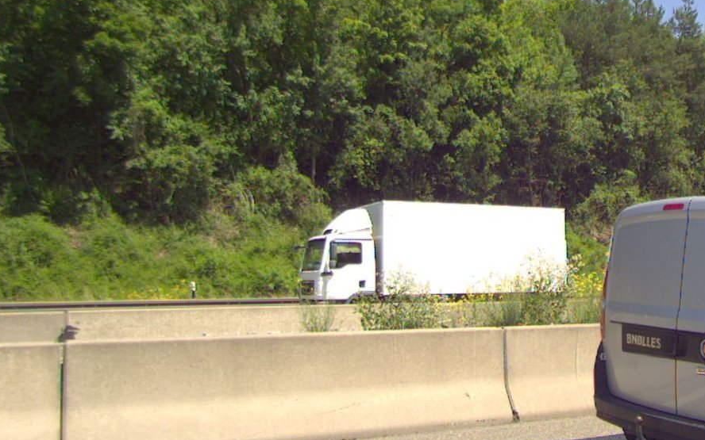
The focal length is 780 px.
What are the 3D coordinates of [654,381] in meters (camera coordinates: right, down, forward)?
(1.88, 0.97, 4.61)

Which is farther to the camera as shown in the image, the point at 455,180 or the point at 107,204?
the point at 455,180

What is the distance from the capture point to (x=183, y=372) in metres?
6.11

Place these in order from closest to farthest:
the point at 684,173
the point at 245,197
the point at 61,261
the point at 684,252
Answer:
the point at 684,252 → the point at 61,261 → the point at 245,197 → the point at 684,173

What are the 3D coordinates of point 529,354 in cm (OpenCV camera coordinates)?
(164, 121, 709)

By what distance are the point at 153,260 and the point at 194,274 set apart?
2.05 metres

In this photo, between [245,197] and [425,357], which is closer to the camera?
[425,357]

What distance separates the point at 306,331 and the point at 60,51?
104 ft

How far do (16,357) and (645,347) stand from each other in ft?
13.7

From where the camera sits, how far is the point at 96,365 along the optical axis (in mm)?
5977

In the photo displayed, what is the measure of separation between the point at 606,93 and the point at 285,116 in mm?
17438

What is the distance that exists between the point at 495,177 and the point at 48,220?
19.5 metres

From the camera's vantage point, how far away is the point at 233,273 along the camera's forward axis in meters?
31.8

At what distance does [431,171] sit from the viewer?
4054 centimetres

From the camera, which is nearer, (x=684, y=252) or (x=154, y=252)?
(x=684, y=252)

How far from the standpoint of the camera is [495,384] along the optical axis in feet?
22.7

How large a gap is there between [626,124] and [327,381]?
129 ft

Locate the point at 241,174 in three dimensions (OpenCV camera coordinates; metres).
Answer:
(-4.84, -2.00, 37.96)

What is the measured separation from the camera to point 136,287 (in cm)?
2964

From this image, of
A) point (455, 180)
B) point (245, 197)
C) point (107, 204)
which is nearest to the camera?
point (107, 204)

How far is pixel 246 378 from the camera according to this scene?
6.22 m

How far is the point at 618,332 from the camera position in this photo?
4.88m

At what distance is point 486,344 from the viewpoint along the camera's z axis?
6911 millimetres
